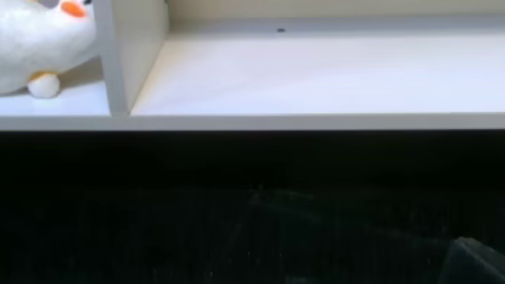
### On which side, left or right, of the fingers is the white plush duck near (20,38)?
left

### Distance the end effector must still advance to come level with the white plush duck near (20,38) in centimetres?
24.0

